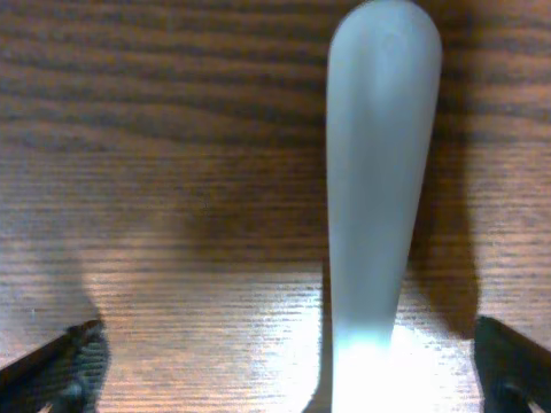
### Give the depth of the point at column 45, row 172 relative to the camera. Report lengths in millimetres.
The estimated depth of the point at column 45, row 172 from the camera is 84 mm.

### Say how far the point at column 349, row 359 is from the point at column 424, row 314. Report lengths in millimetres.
The direct distance between the point at column 349, row 359 and the point at column 424, row 314 works out to 24 mm.

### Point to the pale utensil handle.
column 382, row 172

